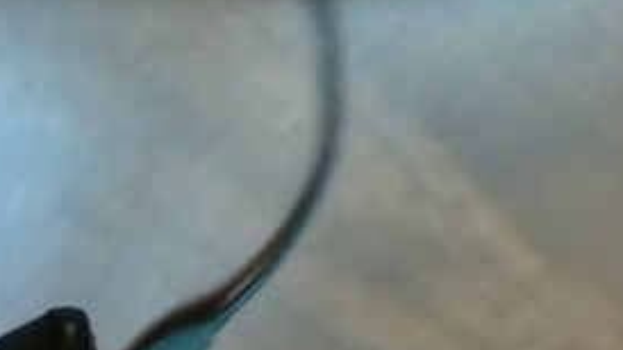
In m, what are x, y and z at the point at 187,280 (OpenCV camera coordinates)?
(-0.038, 0.033, 0.256)

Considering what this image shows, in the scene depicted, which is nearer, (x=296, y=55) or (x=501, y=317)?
(x=296, y=55)

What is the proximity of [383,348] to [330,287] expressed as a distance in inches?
1.37

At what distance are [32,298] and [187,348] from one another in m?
0.05

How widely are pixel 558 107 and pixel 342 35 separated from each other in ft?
0.23

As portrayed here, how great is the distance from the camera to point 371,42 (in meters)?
0.21

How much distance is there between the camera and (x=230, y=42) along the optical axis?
0.21 m

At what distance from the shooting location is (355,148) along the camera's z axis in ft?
0.76

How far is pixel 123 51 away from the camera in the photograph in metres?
0.21

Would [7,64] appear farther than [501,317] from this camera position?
No

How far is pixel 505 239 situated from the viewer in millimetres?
249

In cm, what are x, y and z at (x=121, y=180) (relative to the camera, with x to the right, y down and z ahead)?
(-5.4, 0.1, 23.6)

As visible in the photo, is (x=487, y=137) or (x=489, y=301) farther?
(x=489, y=301)

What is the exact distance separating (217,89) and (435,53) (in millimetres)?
64

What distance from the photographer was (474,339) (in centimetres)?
27.2

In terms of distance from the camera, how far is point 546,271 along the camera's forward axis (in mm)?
256

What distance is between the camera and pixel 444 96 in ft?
0.72

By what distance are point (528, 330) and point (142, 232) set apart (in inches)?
5.47

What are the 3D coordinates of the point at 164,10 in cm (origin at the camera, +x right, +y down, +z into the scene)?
(-3.9, -4.5, 20.8)

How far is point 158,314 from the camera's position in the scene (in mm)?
263

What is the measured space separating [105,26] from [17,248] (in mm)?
79

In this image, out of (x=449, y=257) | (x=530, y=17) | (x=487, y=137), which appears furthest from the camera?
(x=449, y=257)

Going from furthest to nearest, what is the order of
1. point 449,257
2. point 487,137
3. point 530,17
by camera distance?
point 449,257 → point 487,137 → point 530,17
